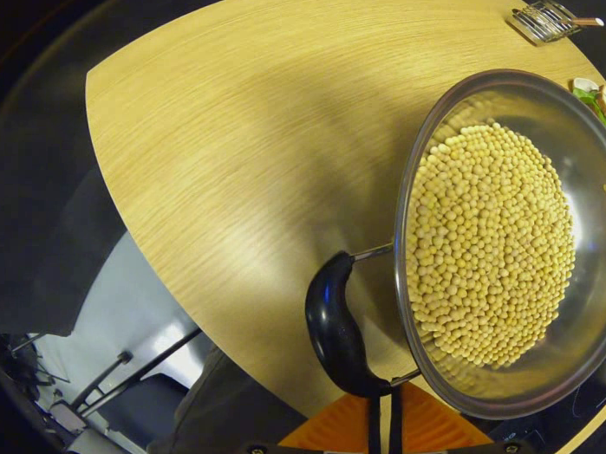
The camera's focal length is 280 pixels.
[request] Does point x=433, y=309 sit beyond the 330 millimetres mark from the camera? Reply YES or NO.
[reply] NO
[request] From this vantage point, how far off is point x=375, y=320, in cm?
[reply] 17.4 centimetres
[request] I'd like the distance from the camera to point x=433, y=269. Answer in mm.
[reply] 166 millimetres
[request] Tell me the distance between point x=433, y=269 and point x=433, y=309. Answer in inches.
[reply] 1.3 inches
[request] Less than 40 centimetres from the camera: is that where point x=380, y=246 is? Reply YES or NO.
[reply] YES
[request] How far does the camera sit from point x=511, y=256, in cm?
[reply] 16.5 centimetres
